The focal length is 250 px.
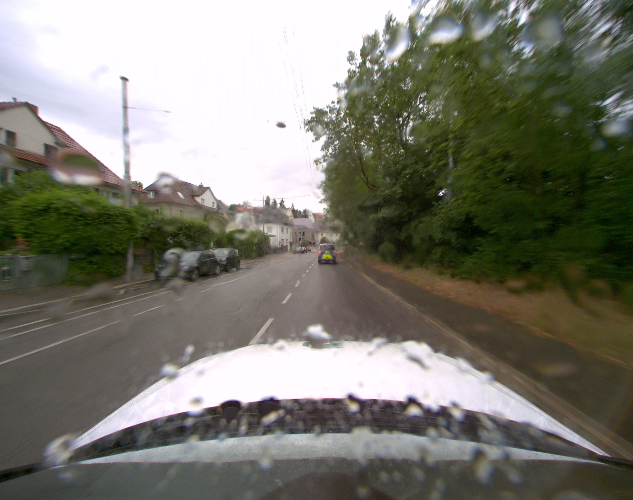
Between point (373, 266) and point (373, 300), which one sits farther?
point (373, 266)

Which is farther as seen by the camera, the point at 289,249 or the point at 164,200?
the point at 289,249

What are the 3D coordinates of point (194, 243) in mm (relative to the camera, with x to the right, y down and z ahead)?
(-9168, -505, 18903)

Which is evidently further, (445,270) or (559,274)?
(445,270)

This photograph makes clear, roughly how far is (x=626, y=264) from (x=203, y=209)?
41.6 m

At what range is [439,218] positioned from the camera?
9566mm

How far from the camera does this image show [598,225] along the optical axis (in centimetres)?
497

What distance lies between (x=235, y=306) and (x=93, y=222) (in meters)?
8.48

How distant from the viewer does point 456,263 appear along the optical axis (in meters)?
10.6

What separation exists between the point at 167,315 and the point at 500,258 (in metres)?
9.25

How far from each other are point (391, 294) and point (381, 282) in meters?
2.42

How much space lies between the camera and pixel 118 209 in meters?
11.7

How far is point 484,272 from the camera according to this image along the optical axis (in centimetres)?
847

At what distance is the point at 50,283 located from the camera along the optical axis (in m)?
9.48

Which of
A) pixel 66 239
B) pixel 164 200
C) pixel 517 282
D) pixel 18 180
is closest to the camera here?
pixel 517 282

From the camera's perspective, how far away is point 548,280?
616cm

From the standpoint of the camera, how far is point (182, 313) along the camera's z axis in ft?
20.0

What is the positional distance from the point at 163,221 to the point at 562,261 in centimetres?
1800

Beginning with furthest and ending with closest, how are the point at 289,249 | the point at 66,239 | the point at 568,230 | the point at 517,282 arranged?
the point at 289,249
the point at 66,239
the point at 517,282
the point at 568,230

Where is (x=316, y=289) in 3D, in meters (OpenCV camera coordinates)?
(-0.01, 1.44, 9.15)

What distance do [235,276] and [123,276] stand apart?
528cm

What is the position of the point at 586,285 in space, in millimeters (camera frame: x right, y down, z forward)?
(5560, 717, 5089)

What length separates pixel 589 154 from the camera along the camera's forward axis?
4786 millimetres
